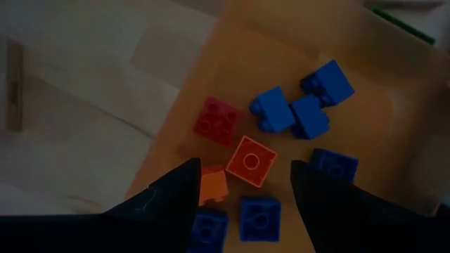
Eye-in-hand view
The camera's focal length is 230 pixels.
[request] Give the lateral move that would center the gripper on the orange tray at (394,105).
[reply] Roughly 5.9 in right for the orange tray at (394,105).
[request] Is the orange tray at (394,105) still farther away than 8.6 in along the line the tool tip is pointing?
[reply] no
[request] what's the forward distance to the small red square brick at (251,161) from the fingertips along the approach axis
[reply] About 2.7 in.
[request] What's the sideways correction so the jaws line up with the small red square brick at (251,161)?
[reply] Roughly 0.4 in right.
